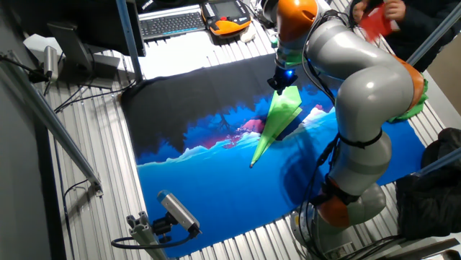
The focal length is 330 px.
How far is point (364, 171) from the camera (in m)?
0.875
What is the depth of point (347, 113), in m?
0.773
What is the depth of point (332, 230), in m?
0.993
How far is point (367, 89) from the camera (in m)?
0.742
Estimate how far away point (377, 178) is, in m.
0.894
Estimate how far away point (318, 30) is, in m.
0.908
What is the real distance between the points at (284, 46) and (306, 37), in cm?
8.0
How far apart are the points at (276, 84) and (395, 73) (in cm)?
58.9
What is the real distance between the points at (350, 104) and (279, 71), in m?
0.497
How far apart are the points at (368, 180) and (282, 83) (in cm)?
53.2
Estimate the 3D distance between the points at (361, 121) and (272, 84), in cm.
54.4
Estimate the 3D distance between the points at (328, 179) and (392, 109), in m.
0.298
